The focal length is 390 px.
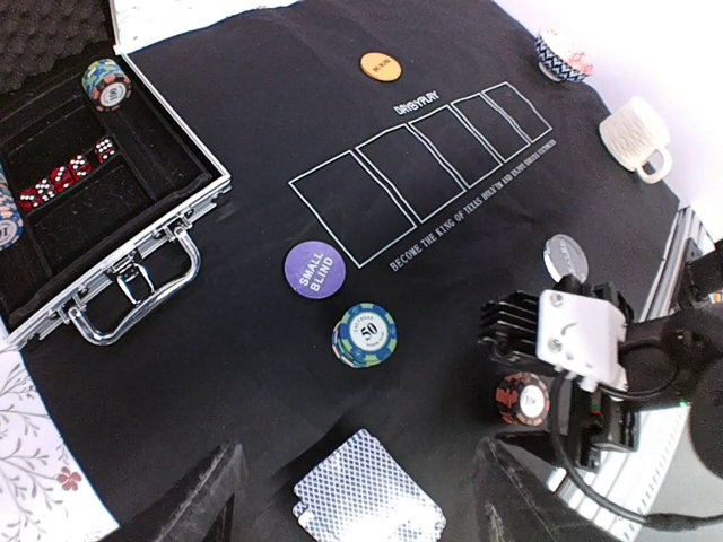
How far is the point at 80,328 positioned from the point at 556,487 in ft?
1.322

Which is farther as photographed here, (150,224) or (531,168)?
(531,168)

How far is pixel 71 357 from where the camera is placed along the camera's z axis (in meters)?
0.215

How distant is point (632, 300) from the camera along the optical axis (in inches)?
15.40

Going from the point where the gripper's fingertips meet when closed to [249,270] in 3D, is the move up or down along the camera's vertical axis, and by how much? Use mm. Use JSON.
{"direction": "up", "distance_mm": 49}

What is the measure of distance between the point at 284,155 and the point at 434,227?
149 mm

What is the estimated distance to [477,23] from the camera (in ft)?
1.793

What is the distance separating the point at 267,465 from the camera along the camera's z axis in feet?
0.754

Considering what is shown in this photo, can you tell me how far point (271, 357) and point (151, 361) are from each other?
0.281 ft

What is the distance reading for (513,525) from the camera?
6.6 cm

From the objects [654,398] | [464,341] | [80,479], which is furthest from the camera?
[464,341]

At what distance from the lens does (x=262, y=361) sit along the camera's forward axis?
0.257 m

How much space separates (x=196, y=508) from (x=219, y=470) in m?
0.014

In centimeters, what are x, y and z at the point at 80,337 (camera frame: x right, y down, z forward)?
(-19.8, 5.0, 22.3)

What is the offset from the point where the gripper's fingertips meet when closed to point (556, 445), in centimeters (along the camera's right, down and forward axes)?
(11.3, 5.0, 9.0)

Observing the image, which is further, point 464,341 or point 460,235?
point 460,235

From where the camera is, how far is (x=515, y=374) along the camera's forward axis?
0.306m

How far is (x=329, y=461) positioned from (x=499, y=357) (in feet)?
0.418

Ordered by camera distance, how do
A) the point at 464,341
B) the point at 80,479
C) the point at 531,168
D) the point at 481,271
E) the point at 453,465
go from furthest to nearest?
the point at 531,168
the point at 481,271
the point at 464,341
the point at 453,465
the point at 80,479

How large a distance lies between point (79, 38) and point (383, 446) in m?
0.437

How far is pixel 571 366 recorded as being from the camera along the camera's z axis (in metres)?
0.162

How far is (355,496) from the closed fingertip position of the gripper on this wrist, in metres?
0.157

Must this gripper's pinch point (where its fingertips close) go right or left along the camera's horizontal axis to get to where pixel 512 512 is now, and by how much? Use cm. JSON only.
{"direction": "right", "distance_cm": 3.2}

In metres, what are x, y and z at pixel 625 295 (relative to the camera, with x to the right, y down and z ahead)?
(0.323, 0.035, 0.390)

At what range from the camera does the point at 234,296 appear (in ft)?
0.882

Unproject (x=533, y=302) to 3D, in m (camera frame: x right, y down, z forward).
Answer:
(0.088, 0.018, 0.178)

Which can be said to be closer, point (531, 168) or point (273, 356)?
point (273, 356)
